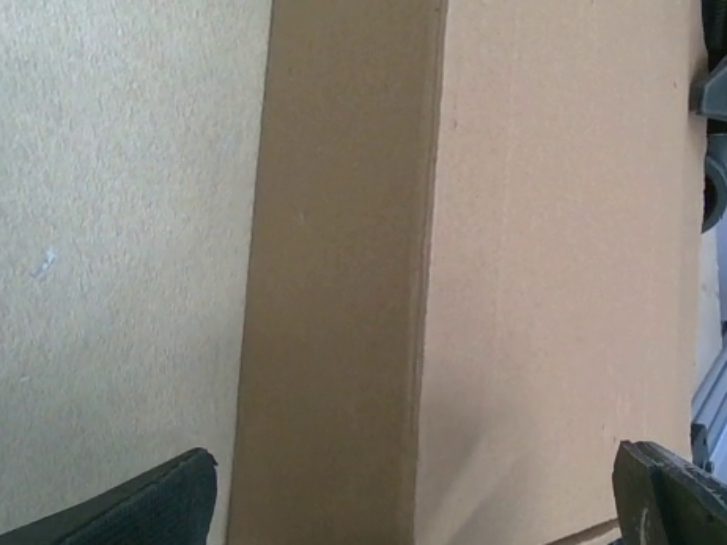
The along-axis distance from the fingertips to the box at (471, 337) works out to 1.1 inches.
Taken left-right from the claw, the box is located 0.4 inches to the right.
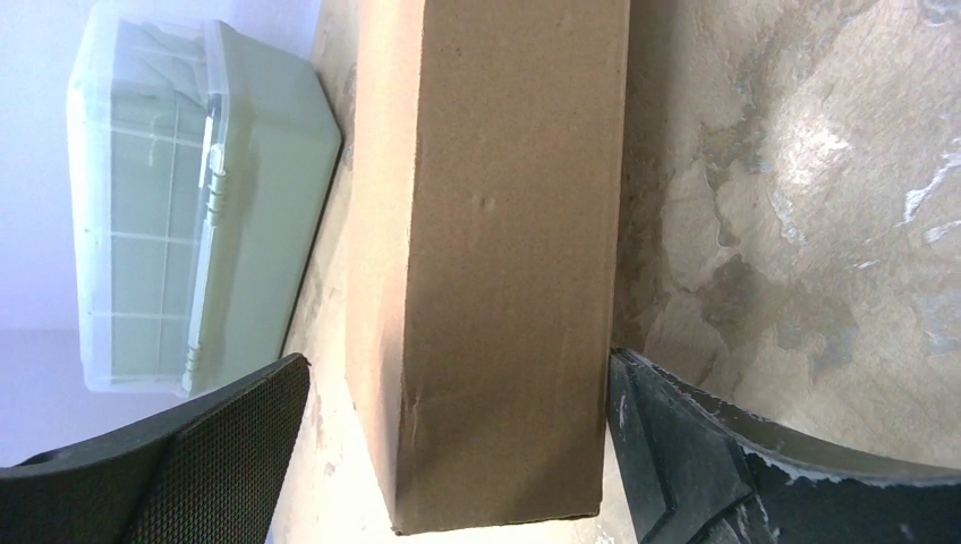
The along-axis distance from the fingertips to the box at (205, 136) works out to 11.4 inches.
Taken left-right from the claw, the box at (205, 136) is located 9.3 inches to the left.
